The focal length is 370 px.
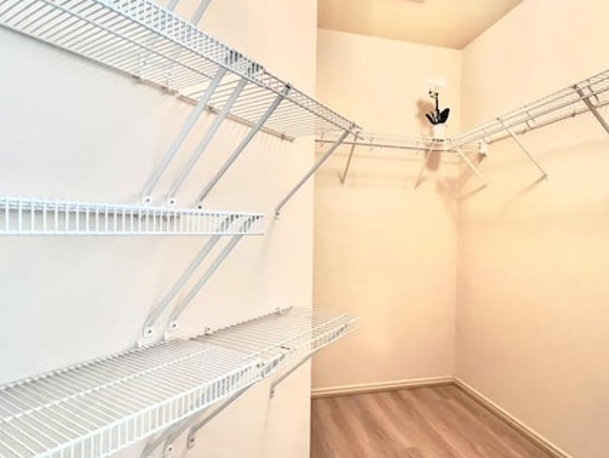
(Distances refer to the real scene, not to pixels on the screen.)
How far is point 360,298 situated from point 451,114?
5.42 feet

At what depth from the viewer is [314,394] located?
2711 millimetres

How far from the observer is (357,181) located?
276cm

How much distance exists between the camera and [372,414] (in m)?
2.43

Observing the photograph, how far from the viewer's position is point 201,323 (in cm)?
119

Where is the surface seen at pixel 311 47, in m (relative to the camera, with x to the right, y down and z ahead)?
(0.04, -0.81, 1.68)

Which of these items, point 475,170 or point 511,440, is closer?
point 511,440

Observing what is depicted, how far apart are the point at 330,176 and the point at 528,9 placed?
1637 mm

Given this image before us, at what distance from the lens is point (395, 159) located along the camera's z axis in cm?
280

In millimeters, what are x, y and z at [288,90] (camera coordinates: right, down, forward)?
(-35, -363, 985)

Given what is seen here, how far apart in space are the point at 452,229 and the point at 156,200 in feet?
8.07

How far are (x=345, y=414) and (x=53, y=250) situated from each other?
2163 millimetres

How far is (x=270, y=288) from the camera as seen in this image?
148 centimetres

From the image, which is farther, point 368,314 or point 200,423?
point 368,314

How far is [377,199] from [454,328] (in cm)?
124

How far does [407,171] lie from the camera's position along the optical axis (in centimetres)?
282

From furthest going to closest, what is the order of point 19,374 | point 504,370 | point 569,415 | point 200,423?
point 504,370, point 569,415, point 200,423, point 19,374

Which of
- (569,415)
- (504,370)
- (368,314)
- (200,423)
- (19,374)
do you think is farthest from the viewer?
(368,314)

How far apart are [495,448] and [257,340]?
69.4 inches

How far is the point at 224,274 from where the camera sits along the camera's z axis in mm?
1270

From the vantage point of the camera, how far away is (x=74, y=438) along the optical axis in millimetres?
569

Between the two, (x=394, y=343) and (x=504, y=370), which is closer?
(x=504, y=370)

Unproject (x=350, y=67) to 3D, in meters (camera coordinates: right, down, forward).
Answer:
(0.36, -1.20, 2.76)
